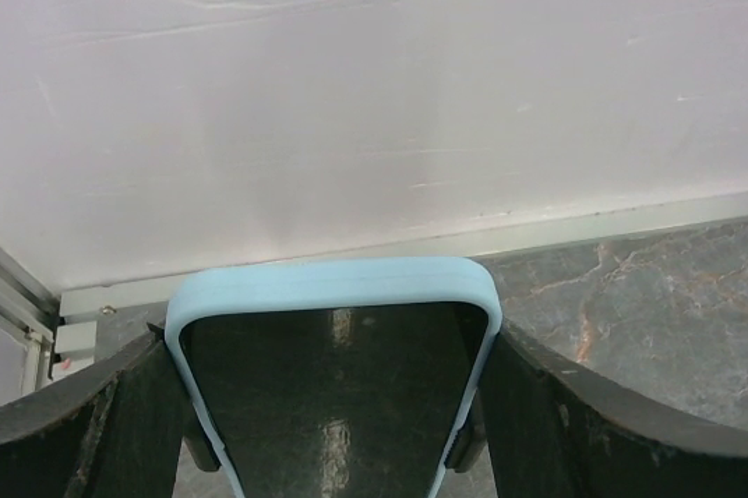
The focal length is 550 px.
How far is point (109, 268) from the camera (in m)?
0.409
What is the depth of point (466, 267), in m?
0.117
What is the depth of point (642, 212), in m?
0.420
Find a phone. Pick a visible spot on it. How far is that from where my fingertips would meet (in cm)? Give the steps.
Where the fingertips would meet: at (339, 327), depth: about 14.9 cm
Phone: at (330, 410), depth: about 14.3 cm
Ahead = object depth - fingertip depth = 14.3 - 14.9 = -0.6 cm
Right of the fingertips: about -0.2 cm
Down from the fingertips: about 2.1 cm
Total distance = sqrt(ahead^2 + right^2 + down^2) = sqrt((-0.6)^2 + (-0.2)^2 + 2.1^2) = 2.2 cm
